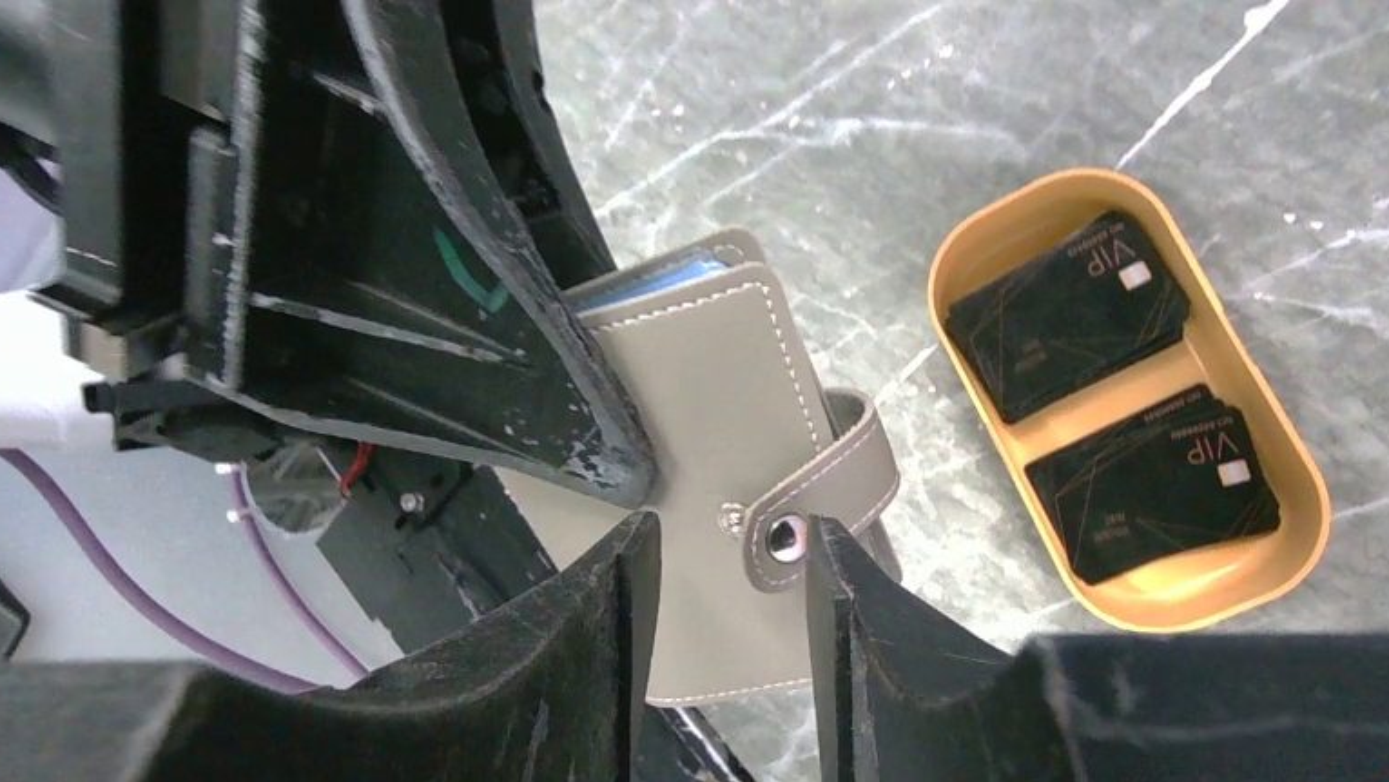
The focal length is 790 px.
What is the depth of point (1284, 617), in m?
0.332
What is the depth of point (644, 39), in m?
0.439
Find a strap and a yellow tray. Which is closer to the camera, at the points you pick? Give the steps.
Strap: at (842, 488), depth: about 16.6 cm
Yellow tray: at (1183, 590), depth: about 33.7 cm
Compare the depths: 16.6 < 33.7
Answer: strap
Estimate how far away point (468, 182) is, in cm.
13.0
